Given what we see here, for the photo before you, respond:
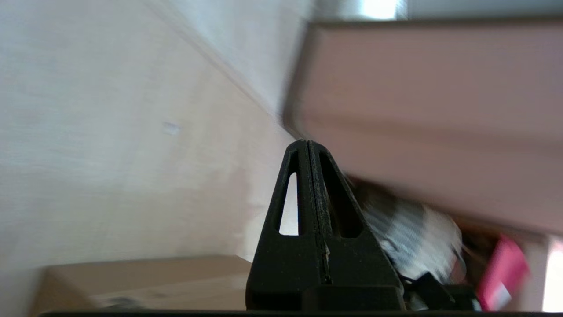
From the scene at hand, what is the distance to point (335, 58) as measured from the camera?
575 millimetres

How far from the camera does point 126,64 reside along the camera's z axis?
299 millimetres

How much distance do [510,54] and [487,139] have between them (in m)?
0.14

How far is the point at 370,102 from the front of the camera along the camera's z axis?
528mm

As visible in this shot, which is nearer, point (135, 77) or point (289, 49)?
point (135, 77)

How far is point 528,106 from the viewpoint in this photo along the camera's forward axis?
427 millimetres

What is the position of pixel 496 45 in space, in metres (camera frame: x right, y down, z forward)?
(0.346, -0.191, 0.454)

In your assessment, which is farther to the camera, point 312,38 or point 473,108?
point 312,38

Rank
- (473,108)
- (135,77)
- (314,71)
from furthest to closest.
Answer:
(314,71) > (473,108) > (135,77)

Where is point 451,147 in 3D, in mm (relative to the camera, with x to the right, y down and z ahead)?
(280, -26, 468)

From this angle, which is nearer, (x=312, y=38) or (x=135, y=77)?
(x=135, y=77)

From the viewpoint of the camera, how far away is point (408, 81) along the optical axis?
1.652 feet

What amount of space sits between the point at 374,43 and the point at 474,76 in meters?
0.18

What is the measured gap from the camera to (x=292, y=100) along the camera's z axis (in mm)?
593

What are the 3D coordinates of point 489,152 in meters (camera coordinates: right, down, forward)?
(0.322, -0.017, 0.439)

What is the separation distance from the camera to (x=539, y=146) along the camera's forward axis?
42.6cm

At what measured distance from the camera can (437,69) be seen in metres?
0.48

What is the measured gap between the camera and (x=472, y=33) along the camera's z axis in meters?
0.47

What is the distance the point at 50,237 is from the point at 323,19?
0.62m

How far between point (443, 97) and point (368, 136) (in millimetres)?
142

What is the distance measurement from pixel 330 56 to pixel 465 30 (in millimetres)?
235

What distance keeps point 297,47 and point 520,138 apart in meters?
0.42

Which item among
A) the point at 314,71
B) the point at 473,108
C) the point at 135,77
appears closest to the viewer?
the point at 135,77
